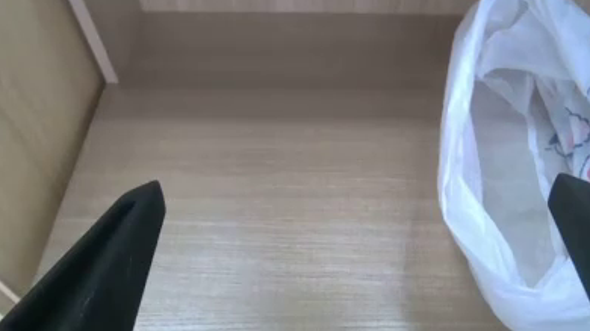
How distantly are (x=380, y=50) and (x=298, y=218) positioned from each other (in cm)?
27.1

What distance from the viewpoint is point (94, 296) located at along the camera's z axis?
0.088m

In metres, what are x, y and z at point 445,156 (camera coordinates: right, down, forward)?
(0.116, -0.006, 0.393)

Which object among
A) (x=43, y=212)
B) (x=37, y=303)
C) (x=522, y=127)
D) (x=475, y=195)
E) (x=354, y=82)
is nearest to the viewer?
(x=37, y=303)

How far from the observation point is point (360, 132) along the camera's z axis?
1.837 ft

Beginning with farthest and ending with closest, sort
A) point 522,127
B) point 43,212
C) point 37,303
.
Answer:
point 522,127 > point 43,212 > point 37,303

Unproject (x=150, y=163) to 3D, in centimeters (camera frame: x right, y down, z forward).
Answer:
(-15.2, 0.0, 53.3)

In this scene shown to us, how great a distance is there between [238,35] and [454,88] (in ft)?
1.091

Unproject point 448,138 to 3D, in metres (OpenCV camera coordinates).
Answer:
(0.120, -0.020, 0.401)

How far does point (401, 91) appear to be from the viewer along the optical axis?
0.601 meters

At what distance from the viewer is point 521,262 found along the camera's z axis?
0.455 meters

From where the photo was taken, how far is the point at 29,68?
0.483 m

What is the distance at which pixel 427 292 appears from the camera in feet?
1.434

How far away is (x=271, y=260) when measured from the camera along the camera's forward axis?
0.459 metres

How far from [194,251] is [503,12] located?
0.384m

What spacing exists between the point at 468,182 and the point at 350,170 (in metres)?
0.152

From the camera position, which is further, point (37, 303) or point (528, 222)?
point (528, 222)

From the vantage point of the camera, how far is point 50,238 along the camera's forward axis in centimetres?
47.6

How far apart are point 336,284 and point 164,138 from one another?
0.251 m

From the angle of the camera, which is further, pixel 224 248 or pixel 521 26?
pixel 521 26

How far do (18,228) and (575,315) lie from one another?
477 mm

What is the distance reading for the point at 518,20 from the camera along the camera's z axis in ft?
1.714
